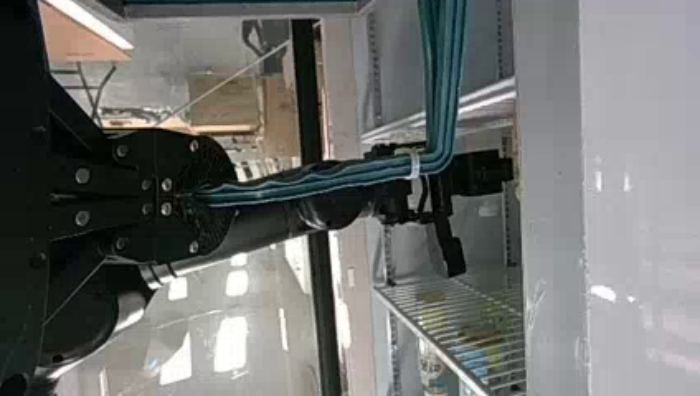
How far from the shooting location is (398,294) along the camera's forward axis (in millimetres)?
639

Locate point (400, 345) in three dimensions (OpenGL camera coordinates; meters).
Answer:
(0.097, -0.289, -0.690)

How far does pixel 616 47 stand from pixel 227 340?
2.349 ft

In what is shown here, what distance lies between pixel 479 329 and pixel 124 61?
2.464 ft

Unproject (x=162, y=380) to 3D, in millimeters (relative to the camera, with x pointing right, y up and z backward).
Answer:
(-349, -343, -660)

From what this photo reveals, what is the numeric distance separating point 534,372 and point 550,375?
1.2 centimetres

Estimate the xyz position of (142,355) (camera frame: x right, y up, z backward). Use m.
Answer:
(-0.381, -0.293, -0.653)

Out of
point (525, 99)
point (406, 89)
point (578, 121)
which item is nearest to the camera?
point (578, 121)

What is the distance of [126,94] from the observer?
66.3 centimetres

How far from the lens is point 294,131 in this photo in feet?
2.307

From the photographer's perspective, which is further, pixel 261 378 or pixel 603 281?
pixel 261 378

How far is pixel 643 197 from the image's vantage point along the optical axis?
181 mm

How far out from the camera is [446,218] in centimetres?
44.8

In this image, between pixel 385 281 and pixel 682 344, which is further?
pixel 385 281

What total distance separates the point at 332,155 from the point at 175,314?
0.414m

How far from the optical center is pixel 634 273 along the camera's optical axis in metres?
0.183

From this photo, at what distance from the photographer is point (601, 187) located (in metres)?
0.176

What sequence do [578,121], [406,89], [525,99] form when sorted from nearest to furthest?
[578,121] → [525,99] → [406,89]

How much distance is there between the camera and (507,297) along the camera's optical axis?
23.13 inches

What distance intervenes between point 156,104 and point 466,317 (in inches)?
26.02

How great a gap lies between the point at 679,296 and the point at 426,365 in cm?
47.7

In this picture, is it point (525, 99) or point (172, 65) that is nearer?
point (525, 99)

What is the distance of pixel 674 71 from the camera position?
7.02 inches
